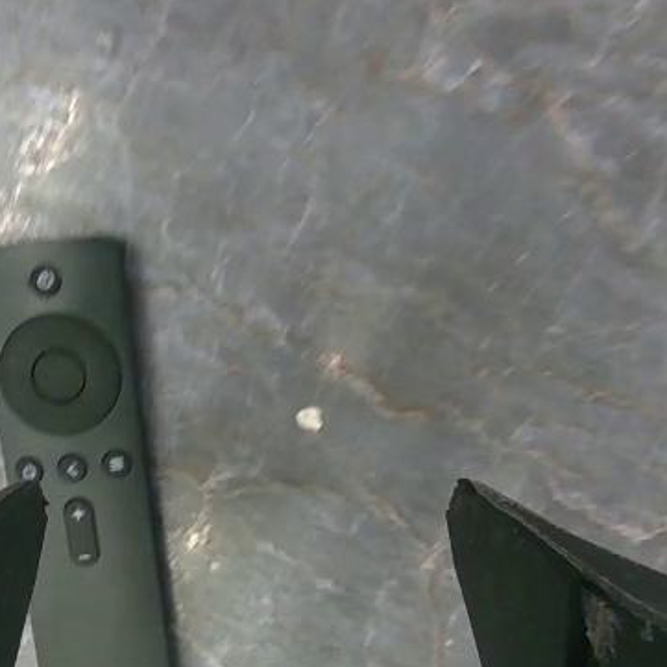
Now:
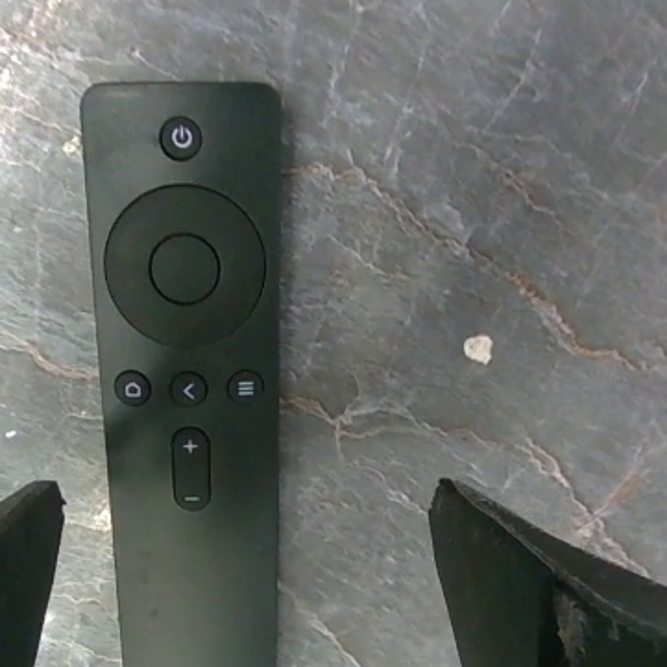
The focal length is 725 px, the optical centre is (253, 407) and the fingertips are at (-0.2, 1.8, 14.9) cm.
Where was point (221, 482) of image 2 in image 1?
[107, 542]
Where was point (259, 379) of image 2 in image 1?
[127, 456]
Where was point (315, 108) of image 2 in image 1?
[153, 247]
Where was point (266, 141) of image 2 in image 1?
[111, 277]
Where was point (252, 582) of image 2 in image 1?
[146, 627]
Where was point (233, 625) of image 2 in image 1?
[134, 664]
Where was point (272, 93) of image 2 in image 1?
[116, 241]
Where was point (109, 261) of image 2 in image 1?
[2, 374]
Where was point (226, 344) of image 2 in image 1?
[97, 430]
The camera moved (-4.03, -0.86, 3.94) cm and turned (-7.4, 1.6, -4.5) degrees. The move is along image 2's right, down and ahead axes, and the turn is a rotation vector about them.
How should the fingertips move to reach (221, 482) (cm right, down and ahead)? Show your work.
In image 1: (107, 542)
Lens distortion: small
Without the rotation = (107, 542) rotated by (7.4, -1.6, 4.5) degrees = (82, 435)
Parallax in x = 82 - 221 = -139 px
Pixels from centre = 82 - 253 = -171 px
Depth = (focal length * move right - pixels from centre * move ahead) / parallax = (725 * (-4.03) - (-171) * 3.94) / (-139) = (-2921.75 - (-673.74)) / (-139) = -2248.01 / (-139) = 16.2 cm
Right of the camera = (x - centre x) * depth / focal length = (221 - 253) * 16.2 / 725 = -0.7 cm
Down from the camera = (y - centre y) * depth / focal length = (482 - 407) * 16.2 / 725 = 1.7 cm
From the fingertips = (right, down, depth) - fingertips = (-0.7, 1.7, 16.2) - (-0.2, 1.8, 14.9) = (-0.5, -0.1, 1.3) cm
Between the fingers? maybe
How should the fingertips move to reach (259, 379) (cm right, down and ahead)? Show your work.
In image 1: (127, 456)
Lens distortion: small
Without the rotation = (127, 456) rotated by (7.4, -1.6, 4.5) degrees = (106, 351)
Parallax in x = 106 - 259 = -153 px
Pixels from centre = 106 - 253 = -147 px
Depth = (focal length * move right - pixels from centre * move ahead) / parallax = (725 * (-4.03) - (-147) * 3.94) / (-153) = (-2921.75 - (-579.18)) / (-153) = -2342.57 / (-153) = 15.3 cm
Right of the camera = (x - centre x) * depth / focal length = (259 - 253) * 15.3 / 725 = 0.1 cm
Down from the camera = (y - centre y) * depth / focal length = (379 - 407) * 15.3 / 725 = -0.6 cm
From the fingertips = (right, down, depth) - fingertips = (0.1, -0.6, 15.3) - (-0.2, 1.8, 14.9) = (0.3, -2.4, 0.4) cm
Between the fingers? no
